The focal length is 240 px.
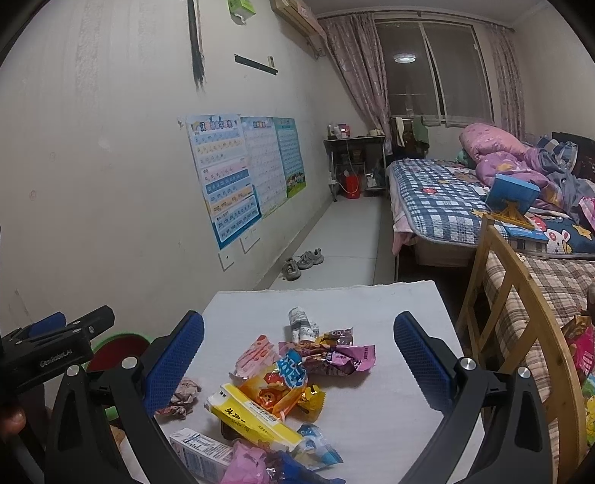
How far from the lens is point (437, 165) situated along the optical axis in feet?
5.39

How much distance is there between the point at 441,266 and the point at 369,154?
237.9cm

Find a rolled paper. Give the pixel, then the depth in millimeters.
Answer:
(300, 324), 386 millimeters

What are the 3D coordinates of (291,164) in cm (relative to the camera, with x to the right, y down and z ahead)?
(-4.6, -58.3, 169.4)

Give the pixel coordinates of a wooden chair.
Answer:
[547, 329]

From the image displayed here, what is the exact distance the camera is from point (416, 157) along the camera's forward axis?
2.47 m

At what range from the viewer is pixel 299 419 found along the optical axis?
10.17 inches

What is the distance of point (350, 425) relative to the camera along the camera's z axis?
23.8cm

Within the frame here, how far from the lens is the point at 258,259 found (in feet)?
4.22

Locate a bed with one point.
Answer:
[451, 198]

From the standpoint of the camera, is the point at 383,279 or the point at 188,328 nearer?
the point at 188,328

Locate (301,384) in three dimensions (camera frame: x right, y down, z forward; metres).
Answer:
(0.005, 0.182, 0.261)

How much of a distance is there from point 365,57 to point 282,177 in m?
2.05

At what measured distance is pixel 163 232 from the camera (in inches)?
27.94

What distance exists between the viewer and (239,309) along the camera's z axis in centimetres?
50.9

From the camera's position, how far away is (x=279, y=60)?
4.778 feet

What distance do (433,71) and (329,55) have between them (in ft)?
4.44

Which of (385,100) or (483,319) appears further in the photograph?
(385,100)

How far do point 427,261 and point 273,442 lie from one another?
712 millimetres
